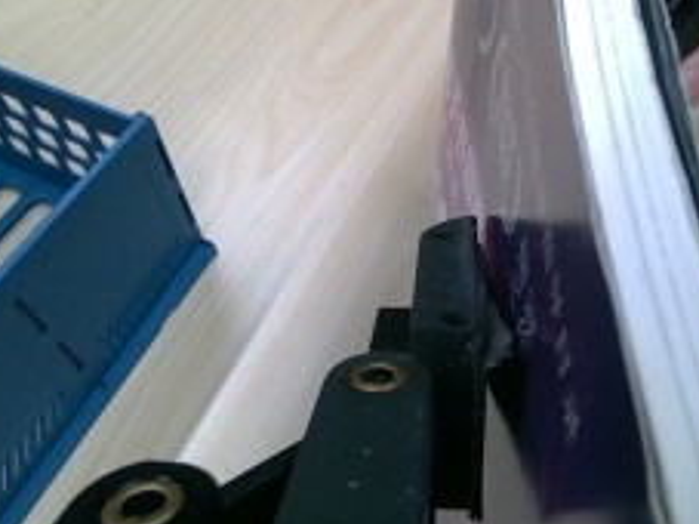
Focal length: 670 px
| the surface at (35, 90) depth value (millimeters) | 305 |
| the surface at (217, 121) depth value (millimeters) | 405 |
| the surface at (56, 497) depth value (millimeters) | 298 |
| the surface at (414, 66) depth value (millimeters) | 423 |
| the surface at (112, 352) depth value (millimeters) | 320 |
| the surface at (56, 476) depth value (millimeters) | 303 |
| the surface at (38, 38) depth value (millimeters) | 448 |
